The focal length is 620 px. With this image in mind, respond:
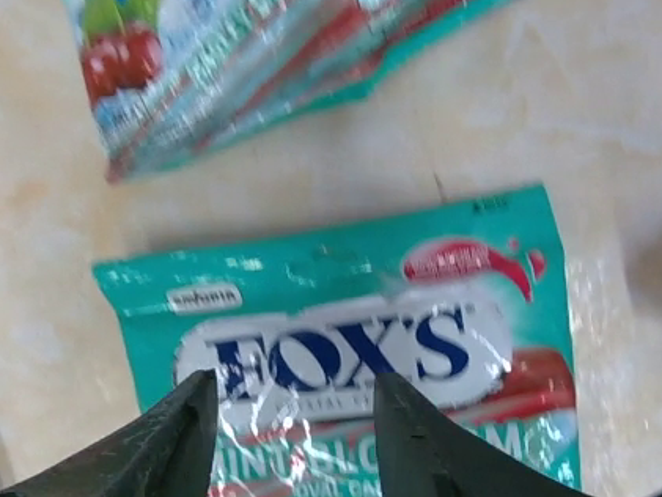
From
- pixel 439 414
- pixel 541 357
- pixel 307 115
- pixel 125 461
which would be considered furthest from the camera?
pixel 307 115

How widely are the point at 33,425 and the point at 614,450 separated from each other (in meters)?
0.193

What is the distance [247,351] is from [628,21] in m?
0.143

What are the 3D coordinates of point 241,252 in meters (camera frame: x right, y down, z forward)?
(-0.027, 0.001, 0.185)

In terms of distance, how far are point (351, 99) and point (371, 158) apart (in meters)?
0.019

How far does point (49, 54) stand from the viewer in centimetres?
20.5

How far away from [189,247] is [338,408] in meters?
0.071

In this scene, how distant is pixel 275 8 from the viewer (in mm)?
163

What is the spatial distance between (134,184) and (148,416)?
0.359 ft

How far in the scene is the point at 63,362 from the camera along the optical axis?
0.208m

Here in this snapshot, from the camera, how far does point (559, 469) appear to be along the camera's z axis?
0.536 ft

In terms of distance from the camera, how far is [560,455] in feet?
0.538

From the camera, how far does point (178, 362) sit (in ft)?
0.607

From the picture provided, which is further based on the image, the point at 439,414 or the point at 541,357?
the point at 541,357

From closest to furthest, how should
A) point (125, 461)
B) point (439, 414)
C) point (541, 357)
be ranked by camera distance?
1. point (125, 461)
2. point (439, 414)
3. point (541, 357)

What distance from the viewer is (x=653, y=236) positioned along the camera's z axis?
0.590 ft

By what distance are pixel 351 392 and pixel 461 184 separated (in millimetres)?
70

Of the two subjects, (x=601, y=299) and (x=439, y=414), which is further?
(x=601, y=299)

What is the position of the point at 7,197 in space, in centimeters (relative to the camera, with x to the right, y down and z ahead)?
(-11.1, -1.7, 20.9)

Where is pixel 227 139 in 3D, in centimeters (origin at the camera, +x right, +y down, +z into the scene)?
(-3.1, -3.2, 18.8)

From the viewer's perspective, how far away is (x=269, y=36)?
6.55 inches

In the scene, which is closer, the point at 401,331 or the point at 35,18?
the point at 401,331

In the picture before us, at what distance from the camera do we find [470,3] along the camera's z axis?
0.538 ft
